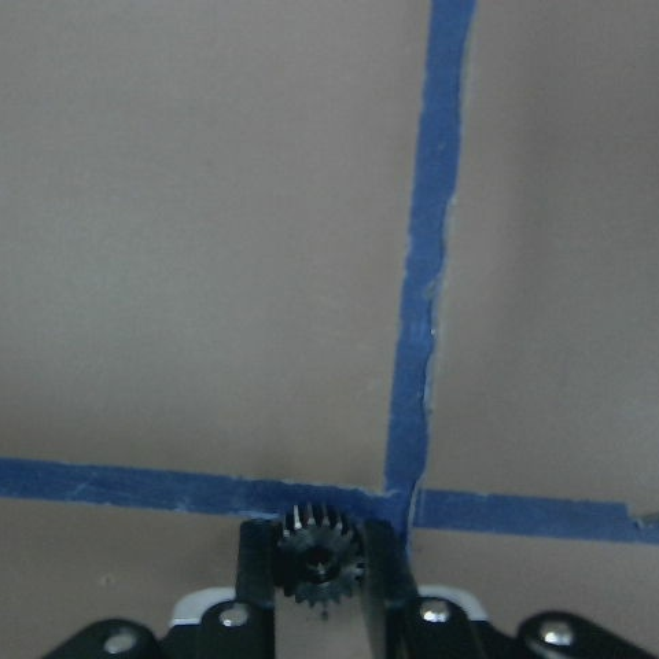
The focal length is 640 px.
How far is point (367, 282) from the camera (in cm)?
14.9
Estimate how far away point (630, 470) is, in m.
0.15
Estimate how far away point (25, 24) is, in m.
0.14
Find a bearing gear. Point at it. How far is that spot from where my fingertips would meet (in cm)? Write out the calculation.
Where the fingertips would meet: pixel (315, 560), depth ≈ 16.0 cm
Bearing gear: pixel (319, 548), depth ≈ 14.6 cm
Forward = object depth - fingertip depth = 14.6 - 16.0 = -1.4 cm
Right of the fingertips ≈ 0.0 cm
Down from the fingertips ≈ -0.8 cm
Distance = √(forward² + right² + down²) = √((-1.4)² + 0.0² + (-0.8)²) = 1.6 cm
